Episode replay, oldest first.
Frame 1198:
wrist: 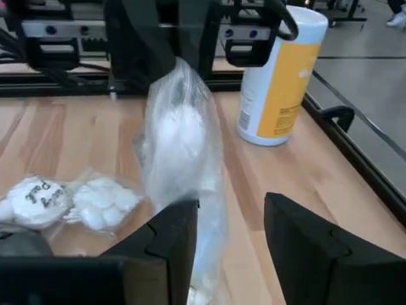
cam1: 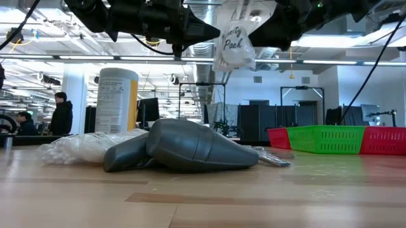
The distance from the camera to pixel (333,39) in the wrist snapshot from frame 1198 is 388 cm.
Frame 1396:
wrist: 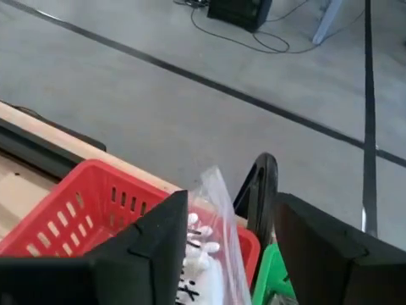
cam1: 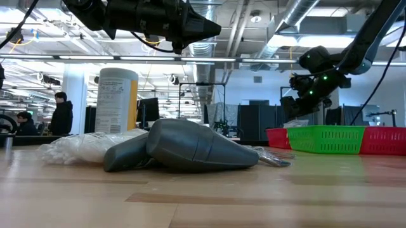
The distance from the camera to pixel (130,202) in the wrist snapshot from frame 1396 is 16 cm.
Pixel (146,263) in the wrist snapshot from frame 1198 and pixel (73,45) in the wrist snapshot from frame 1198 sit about 19 cm from each other.
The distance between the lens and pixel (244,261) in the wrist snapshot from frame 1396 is 15 cm.
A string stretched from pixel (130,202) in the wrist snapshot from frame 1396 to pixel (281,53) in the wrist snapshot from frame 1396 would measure 242 cm.
